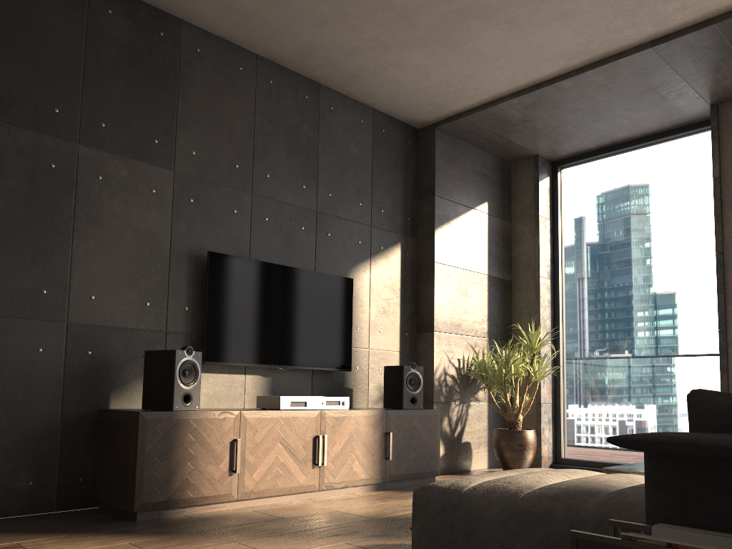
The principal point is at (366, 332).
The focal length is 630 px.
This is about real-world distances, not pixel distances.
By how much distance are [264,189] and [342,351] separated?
4.30 feet

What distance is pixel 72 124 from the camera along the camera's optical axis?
140 inches

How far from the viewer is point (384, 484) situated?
4.43m

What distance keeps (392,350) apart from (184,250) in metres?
2.00

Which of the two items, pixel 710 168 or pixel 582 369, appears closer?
pixel 710 168

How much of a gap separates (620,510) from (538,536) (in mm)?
249

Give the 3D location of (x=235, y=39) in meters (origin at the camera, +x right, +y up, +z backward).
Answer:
(-0.89, 2.00, -4.32)

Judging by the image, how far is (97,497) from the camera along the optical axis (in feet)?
11.4

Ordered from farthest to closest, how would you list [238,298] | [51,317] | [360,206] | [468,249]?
[468,249] > [360,206] > [238,298] > [51,317]

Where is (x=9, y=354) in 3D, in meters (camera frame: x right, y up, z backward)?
(-1.85, -0.12, -3.27)

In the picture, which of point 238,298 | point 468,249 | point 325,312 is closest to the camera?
point 238,298

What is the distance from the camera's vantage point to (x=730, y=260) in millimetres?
4866

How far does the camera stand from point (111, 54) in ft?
12.3

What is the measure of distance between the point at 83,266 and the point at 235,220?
109cm

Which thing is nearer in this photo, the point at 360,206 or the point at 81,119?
the point at 81,119

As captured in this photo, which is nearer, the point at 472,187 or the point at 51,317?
the point at 51,317

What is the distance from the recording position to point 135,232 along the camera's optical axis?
378 cm

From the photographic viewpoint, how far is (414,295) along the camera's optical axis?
553 cm

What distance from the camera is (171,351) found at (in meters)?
3.39

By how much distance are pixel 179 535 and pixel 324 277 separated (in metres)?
2.31

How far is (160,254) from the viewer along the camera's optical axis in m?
3.88

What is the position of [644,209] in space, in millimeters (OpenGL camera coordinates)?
(2492, 1103, -5650)

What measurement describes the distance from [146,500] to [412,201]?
3.47 meters
